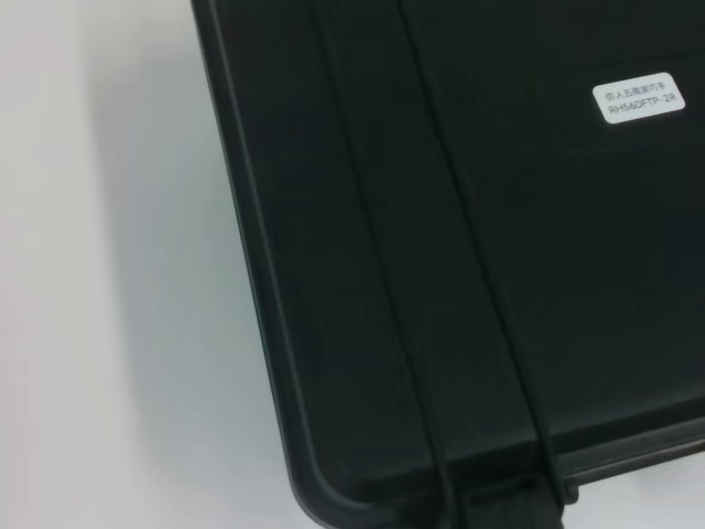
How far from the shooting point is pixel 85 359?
0.30m

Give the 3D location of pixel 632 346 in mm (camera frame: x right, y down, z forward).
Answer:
(79, 21, 192)

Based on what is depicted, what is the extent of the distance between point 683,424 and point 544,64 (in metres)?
0.12

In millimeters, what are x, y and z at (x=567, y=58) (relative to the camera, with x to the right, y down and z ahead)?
(71, -70, 222)

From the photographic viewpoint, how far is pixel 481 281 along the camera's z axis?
0.20m

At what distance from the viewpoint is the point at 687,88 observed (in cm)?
22.0

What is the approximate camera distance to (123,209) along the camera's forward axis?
32.0 cm

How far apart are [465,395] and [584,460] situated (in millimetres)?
38

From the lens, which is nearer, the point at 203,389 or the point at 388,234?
the point at 388,234

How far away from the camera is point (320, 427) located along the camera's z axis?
183 millimetres

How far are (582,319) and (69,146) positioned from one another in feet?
0.83

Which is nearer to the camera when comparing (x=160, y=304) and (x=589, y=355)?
(x=589, y=355)

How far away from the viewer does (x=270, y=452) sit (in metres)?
0.29

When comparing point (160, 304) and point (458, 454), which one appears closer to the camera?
point (458, 454)

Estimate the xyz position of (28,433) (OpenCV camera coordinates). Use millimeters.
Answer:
(-134, 67, 283)

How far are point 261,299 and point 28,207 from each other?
0.17 meters

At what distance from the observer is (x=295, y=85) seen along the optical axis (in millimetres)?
219

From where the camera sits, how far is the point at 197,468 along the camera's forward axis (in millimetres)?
285

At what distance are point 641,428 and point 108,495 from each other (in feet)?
0.68

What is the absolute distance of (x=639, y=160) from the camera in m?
0.21

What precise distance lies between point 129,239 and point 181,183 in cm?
3.7
